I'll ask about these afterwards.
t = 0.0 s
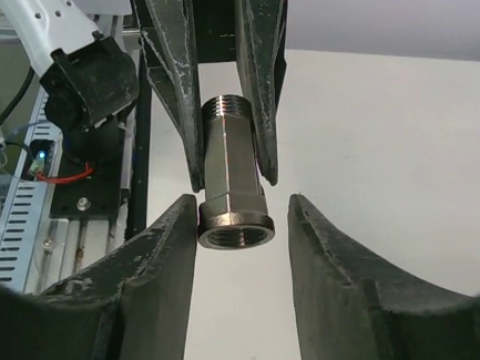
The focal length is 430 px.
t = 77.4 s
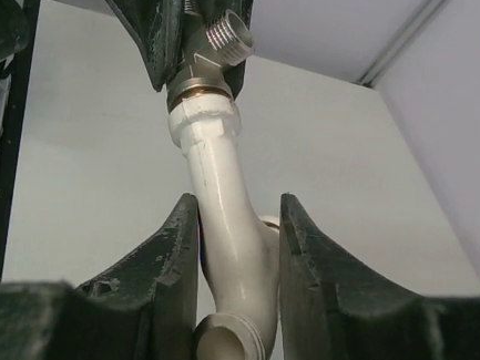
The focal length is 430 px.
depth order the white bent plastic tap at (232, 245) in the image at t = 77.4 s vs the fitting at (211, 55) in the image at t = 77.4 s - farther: the fitting
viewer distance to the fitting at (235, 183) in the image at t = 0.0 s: 14.5 cm
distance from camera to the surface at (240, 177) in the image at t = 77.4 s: 14.9 cm
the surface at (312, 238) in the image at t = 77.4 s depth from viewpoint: 10.4 cm
